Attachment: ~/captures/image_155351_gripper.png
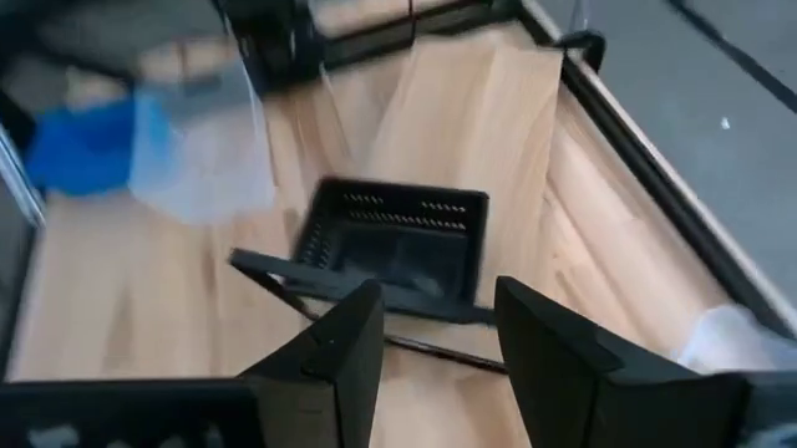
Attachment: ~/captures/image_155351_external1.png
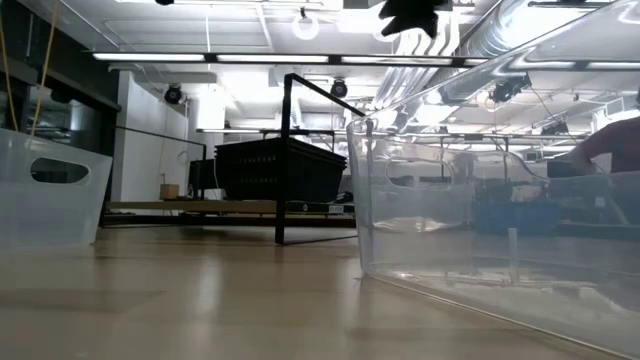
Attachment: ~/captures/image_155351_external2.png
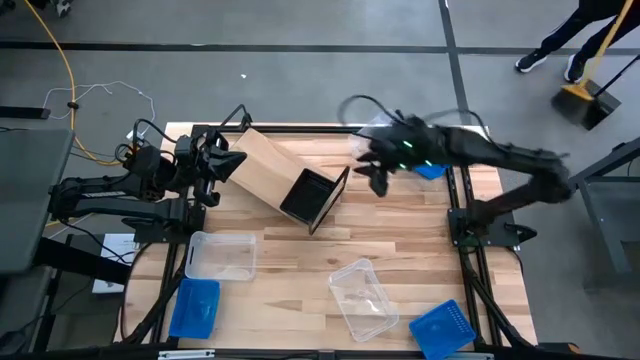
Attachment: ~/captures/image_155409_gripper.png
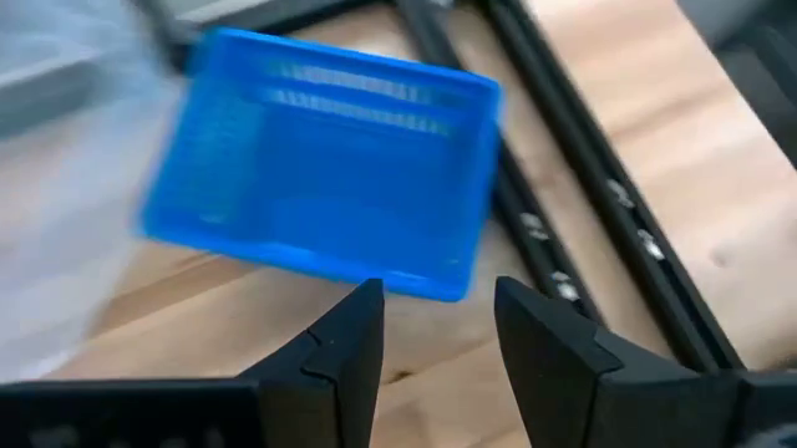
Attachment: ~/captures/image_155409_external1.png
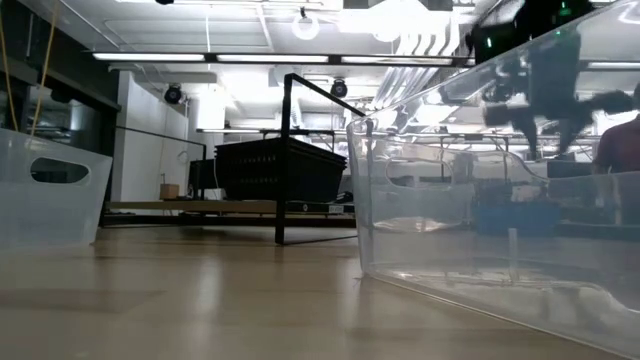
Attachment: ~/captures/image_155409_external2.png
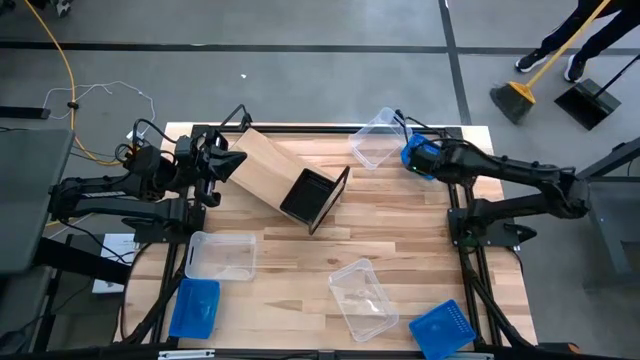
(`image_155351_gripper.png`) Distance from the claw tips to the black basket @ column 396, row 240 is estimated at 28.3 cm.
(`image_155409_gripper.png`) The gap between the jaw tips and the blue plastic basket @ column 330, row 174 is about 16.6 cm.
